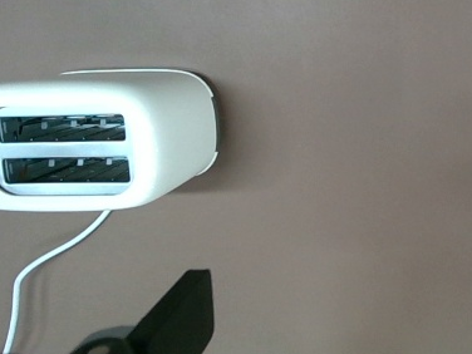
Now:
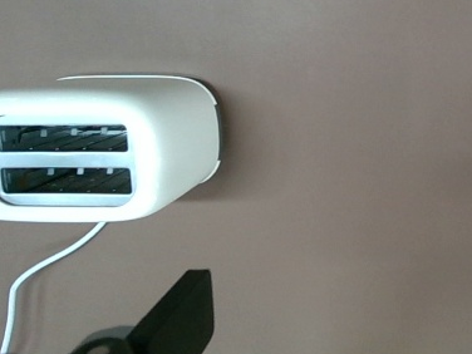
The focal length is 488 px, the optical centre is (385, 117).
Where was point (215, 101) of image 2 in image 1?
[212, 93]
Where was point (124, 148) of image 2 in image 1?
[122, 138]
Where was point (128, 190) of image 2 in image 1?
[126, 179]
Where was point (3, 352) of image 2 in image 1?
[6, 348]
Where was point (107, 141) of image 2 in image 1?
[105, 132]
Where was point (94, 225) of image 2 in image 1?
[96, 216]
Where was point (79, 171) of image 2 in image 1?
[79, 162]
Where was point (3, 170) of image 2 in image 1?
[4, 160]
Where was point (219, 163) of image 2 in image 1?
[216, 154]
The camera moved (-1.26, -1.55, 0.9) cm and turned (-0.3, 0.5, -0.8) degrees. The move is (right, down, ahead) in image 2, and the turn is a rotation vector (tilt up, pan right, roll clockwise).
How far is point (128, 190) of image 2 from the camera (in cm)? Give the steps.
In image 1: (126, 179)
Lens distortion: small
With the camera's turn undone = (126, 179) rotated by (0.3, -0.5, 0.8) degrees = (120, 173)
Parallax in y = 173 − 190 = -17 px
Pixels from centre = 173 − 117 = 56 px
Depth = (focal length × move down − pixels from centre × move ahead) / parallax = (488 × (-1.55) − 56 × 0.9) / (-17) = (-756.4 − 50.4) / (-17) = -806.8 / (-17) = 47.5 cm
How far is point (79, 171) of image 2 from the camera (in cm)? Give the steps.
In image 1: (79, 162)
Lens distortion: small
With the camera's turn undone = (79, 162) rotated by (0.3, -0.5, 0.8) degrees = (73, 155)
Parallax in y = 155 − 171 = -16 px
Pixels from centre = 155 − 117 = 38 px
Depth = (focal length × move down − pixels from centre × move ahead) / parallax = (488 × (-1.55) − 38 × 0.9) / (-16) = (-756.4 − 34.2) / (-16) = -790.6 / (-16) = 49.4 cm
